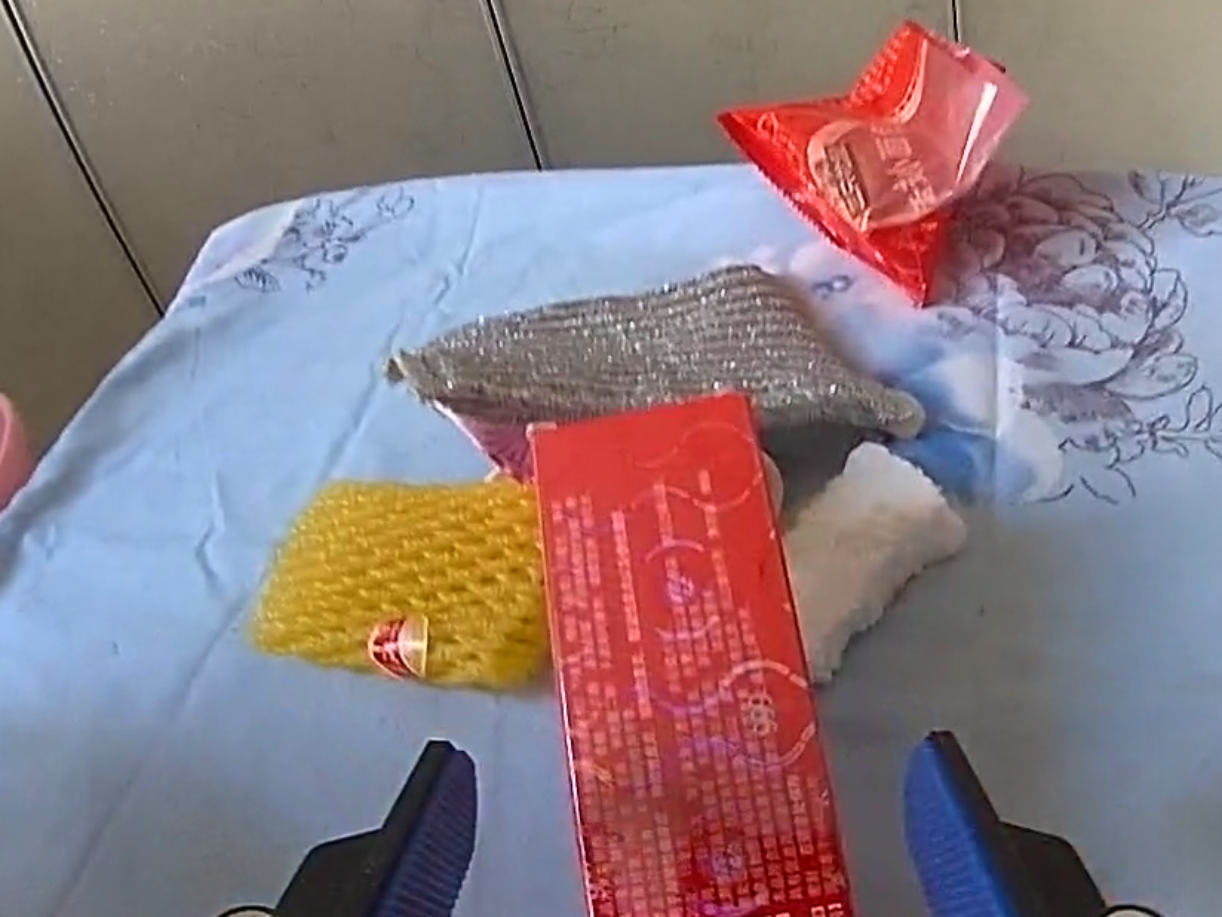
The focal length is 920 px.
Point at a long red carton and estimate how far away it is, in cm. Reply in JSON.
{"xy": [708, 818], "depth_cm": 13.1}
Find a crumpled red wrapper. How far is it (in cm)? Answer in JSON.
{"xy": [878, 156], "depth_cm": 25.5}
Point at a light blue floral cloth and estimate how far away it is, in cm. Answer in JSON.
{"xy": [1203, 668], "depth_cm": 17.3}
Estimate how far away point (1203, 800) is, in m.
0.154
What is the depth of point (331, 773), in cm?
19.7
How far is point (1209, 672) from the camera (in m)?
0.172
